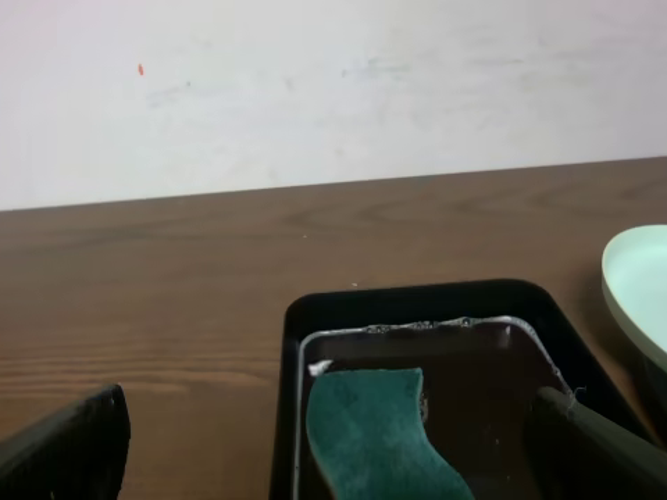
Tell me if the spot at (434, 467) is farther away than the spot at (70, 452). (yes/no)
yes
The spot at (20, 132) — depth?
Roughly 55.2cm.
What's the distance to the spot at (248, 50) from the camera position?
About 51.1cm.
